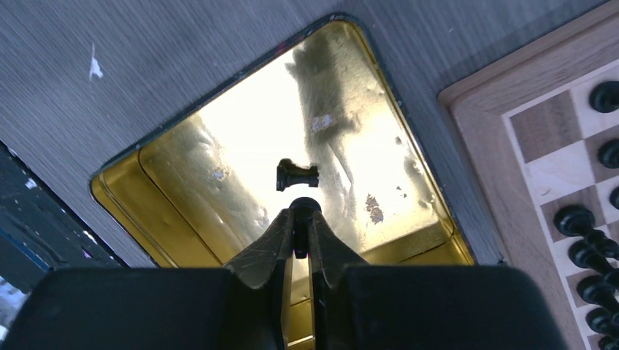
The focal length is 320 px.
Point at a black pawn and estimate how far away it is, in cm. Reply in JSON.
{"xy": [602, 90], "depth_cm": 15.5}
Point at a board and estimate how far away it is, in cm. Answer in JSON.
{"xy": [533, 131], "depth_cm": 16.9}
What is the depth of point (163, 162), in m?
0.218
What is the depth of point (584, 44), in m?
0.150
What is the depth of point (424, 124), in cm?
19.8
